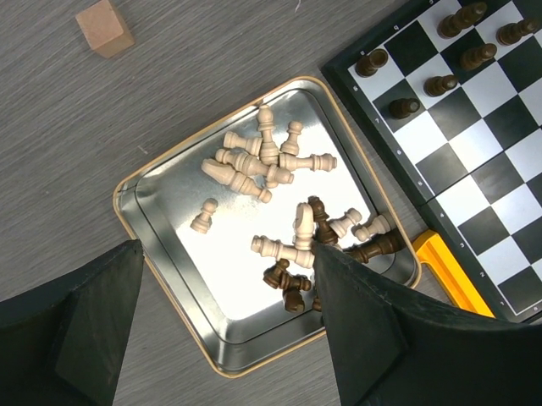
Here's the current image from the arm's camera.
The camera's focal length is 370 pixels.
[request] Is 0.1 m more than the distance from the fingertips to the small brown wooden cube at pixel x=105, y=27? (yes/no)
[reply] No.
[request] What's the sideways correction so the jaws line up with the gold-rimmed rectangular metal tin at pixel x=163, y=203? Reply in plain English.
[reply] Roughly 0.060 m left.
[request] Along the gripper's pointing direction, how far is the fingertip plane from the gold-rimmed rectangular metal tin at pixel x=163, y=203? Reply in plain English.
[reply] Roughly 0.133 m.
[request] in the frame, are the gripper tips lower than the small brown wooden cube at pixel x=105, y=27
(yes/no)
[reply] Yes.
